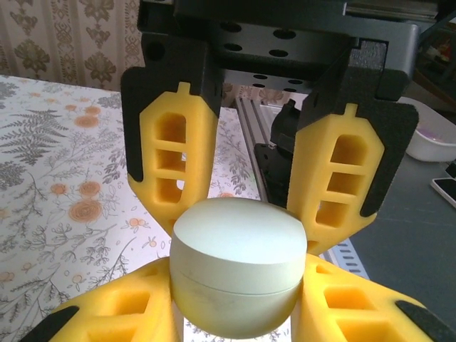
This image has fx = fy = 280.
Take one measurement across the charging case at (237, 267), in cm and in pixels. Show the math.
Physical size ~ 3.6 cm
Opposite edges: (170, 261), (303, 274)
Size in pixels = sqrt((303 - 170)**2 + (274 - 261)**2) = 134 px
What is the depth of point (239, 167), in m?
0.509
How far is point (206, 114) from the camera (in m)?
0.098
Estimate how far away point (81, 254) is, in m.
0.319
